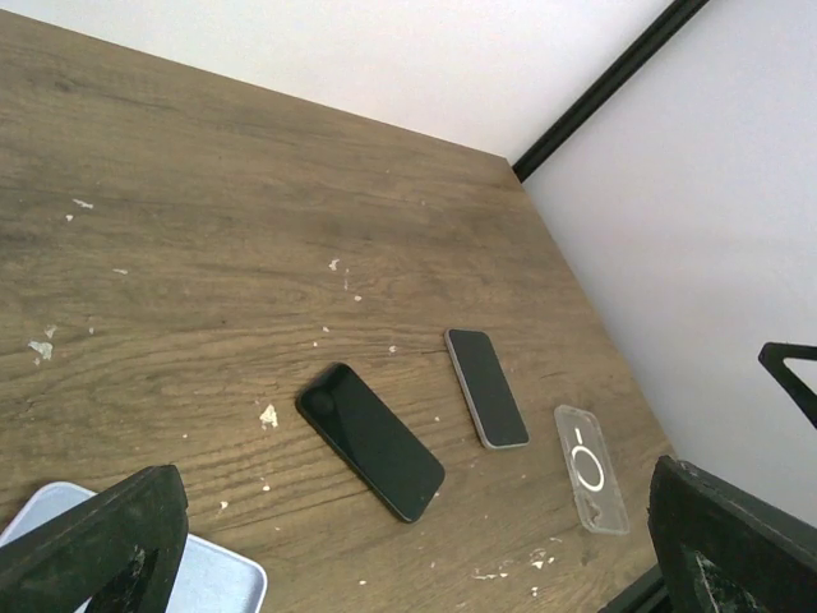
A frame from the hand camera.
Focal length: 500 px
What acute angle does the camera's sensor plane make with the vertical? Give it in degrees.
40
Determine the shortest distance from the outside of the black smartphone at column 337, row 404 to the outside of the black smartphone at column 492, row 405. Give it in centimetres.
7.7
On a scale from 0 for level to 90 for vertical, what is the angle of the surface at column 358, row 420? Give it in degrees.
0
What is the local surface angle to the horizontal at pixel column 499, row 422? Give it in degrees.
0
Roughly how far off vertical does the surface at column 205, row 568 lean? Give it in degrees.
88
